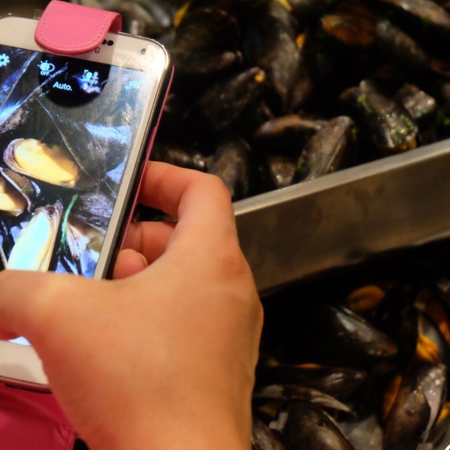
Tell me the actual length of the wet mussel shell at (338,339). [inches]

2.2 in

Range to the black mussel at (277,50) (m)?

0.547 m

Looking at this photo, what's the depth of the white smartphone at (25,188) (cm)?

36.5 cm

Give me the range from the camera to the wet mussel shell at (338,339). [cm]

48.1 cm

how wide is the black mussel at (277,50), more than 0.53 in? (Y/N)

Y

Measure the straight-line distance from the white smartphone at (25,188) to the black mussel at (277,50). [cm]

22.6 cm

